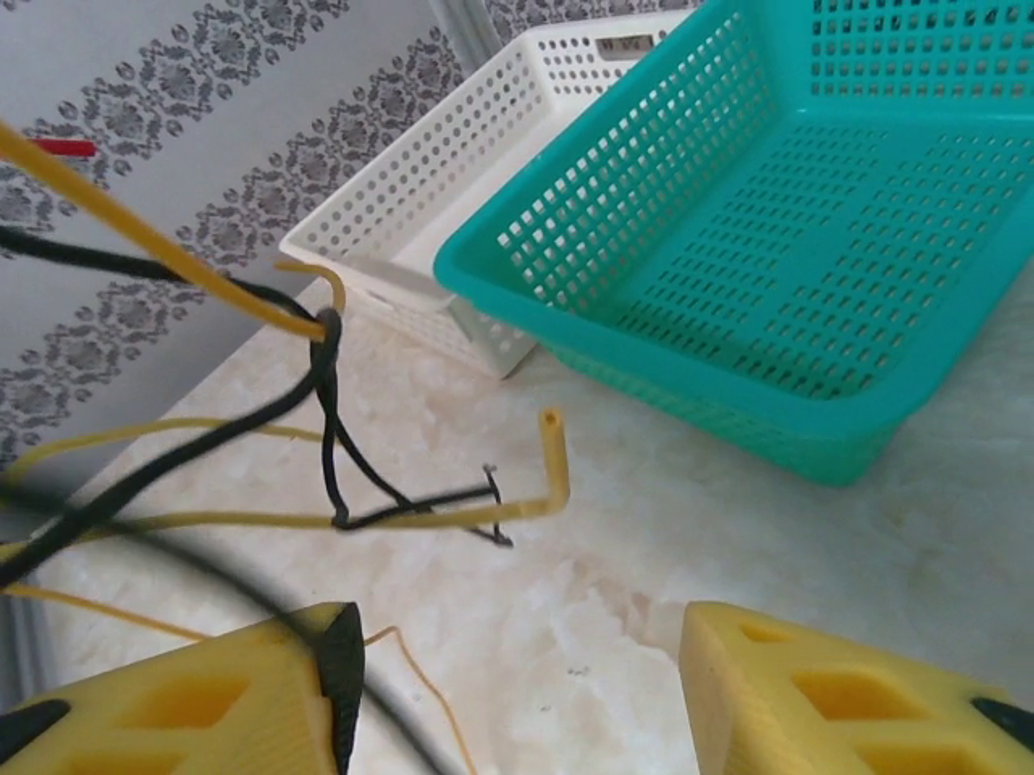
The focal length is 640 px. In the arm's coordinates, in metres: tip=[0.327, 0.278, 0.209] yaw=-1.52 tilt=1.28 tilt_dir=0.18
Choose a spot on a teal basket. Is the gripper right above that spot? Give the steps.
Teal basket: pixel (769, 238)
Spot straight below the gripper: below the picture
Gap right in the picture ≈ 0.101 m
Gap up in the picture ≈ 0.320 m
Picture right, in the arm's axes = (cos(yaw), sin(yaw)) = (cos(-1.52), sin(-1.52)) = (0.051, -0.999)
Picture up, in the arm's axes = (-sin(yaw), cos(yaw)) = (0.999, 0.051)
Move = gap right · picture right + gap up · picture up = 0.101 · (0.051, -0.999) + 0.320 · (0.999, 0.051) = (0.325, -0.085) m
Goal = tip + move = (0.327, 0.278) + (0.325, -0.085) = (0.652, 0.193) m
Length of the move = √(0.325² + (-0.085)²) = 0.336 m
Lined up (within 0.02 m)? 0.336 ≥ 0.02, so no
